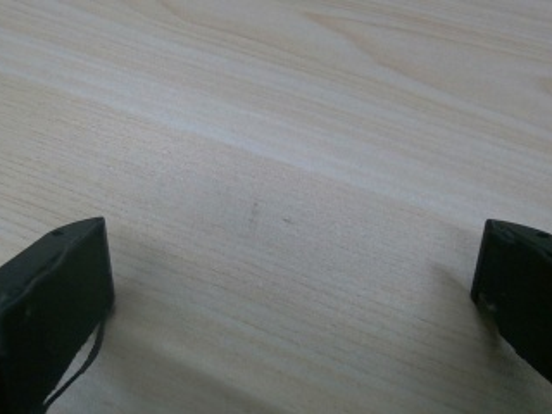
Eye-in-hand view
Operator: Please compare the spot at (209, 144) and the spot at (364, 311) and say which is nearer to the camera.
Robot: spot at (364, 311)
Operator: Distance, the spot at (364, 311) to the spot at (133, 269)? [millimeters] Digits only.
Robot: 63
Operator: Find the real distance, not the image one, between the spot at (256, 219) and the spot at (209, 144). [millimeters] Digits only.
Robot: 31
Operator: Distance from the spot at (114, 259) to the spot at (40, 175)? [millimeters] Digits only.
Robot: 39
